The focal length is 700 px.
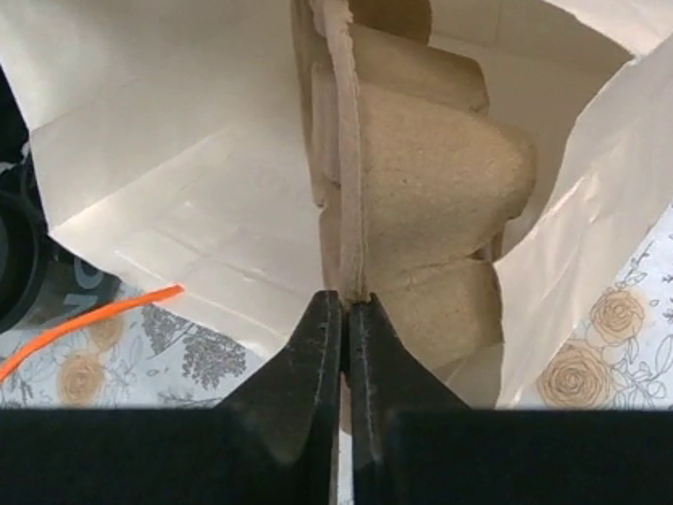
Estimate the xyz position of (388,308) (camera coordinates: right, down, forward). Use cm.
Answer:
(1.2, 1.2, 15.5)

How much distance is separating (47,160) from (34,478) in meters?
0.237

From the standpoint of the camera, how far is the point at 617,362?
0.368 metres

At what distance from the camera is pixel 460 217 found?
6.04 inches

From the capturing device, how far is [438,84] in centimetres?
16.0

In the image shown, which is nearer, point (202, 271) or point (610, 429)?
point (610, 429)

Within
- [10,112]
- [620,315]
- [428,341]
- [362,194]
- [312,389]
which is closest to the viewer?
[312,389]

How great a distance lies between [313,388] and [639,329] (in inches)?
12.63

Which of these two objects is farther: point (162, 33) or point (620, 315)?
point (620, 315)

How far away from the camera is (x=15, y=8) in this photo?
0.732ft

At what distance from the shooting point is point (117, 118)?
10.11 inches

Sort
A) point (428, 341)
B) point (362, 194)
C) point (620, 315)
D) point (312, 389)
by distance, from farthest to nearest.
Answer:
point (620, 315), point (428, 341), point (362, 194), point (312, 389)

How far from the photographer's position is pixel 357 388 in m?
0.092

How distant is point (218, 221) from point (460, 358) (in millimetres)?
126

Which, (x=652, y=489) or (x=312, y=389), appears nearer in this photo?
(x=652, y=489)

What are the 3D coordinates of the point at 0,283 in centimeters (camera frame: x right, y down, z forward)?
(-18.6, 1.7, 39.2)

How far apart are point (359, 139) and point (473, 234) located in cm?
3.9

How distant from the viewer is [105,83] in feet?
0.815

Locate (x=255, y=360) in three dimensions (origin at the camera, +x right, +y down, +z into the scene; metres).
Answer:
(-0.051, 0.068, 0.445)

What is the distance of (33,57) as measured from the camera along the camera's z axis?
232mm

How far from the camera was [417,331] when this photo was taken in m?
0.161

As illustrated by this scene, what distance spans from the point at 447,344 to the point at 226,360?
12.06 inches
